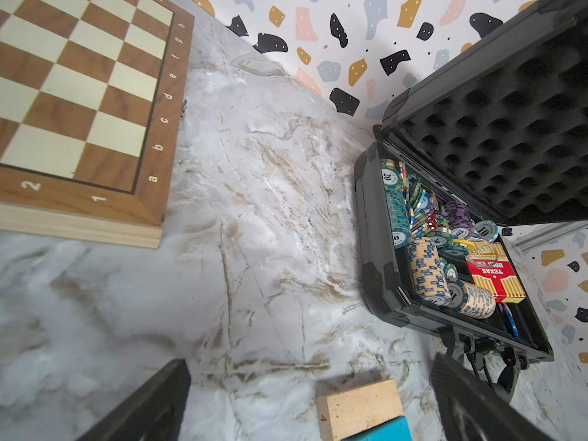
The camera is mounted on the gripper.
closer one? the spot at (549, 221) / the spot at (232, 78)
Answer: spot at (232, 78)
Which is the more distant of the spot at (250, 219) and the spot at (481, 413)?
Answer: spot at (250, 219)
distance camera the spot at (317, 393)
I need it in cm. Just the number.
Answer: 17.8
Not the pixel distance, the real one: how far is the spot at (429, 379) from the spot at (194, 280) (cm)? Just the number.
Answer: 24.8
